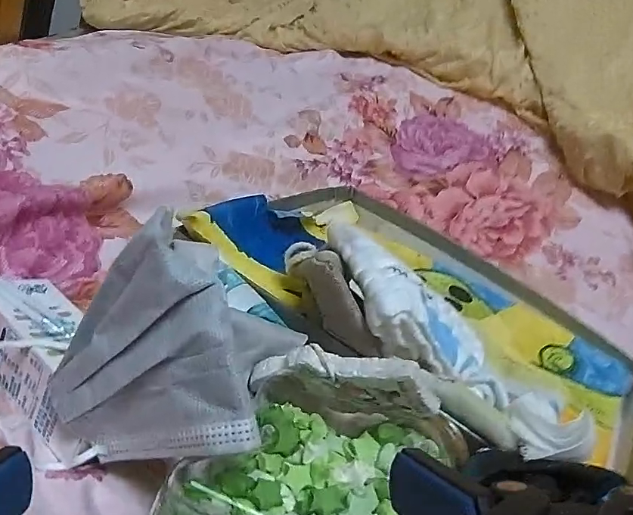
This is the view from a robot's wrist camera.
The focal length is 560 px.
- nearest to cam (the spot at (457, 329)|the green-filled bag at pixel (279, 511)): green-filled bag at pixel (279, 511)
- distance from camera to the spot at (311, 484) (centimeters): 22
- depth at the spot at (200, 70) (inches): 24
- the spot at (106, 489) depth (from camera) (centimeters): 22
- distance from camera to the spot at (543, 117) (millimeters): 722
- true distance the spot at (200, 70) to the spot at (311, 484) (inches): 20
